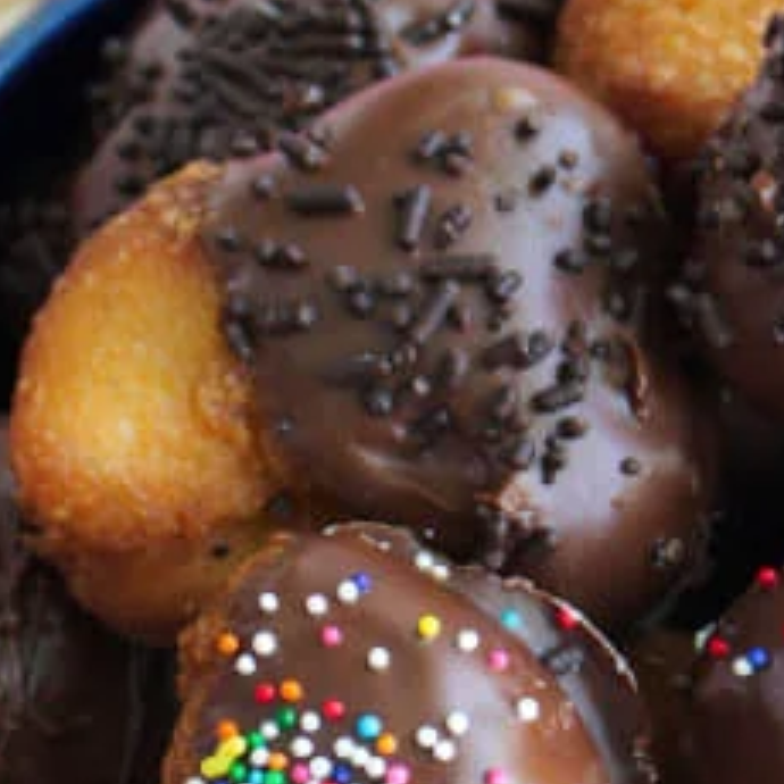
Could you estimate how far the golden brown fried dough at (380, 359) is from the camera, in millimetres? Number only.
414
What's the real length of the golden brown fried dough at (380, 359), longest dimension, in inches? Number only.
2.0
